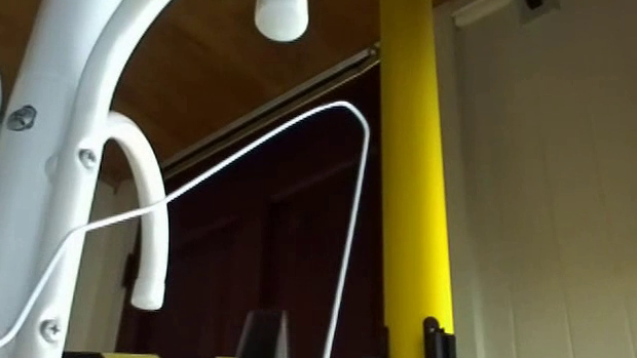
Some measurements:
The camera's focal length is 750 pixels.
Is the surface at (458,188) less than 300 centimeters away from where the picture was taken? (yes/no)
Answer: Yes.
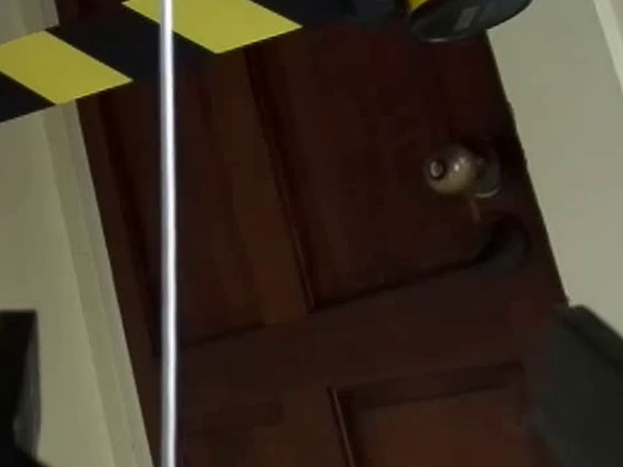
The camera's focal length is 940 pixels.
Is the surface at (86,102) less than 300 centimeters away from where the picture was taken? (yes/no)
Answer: Yes.
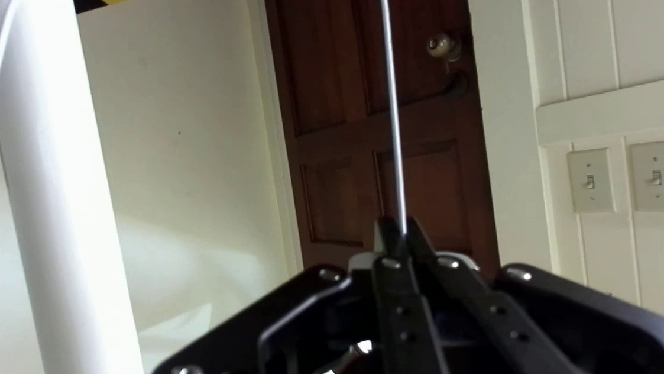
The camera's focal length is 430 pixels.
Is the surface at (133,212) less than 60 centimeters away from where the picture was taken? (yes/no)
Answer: No.
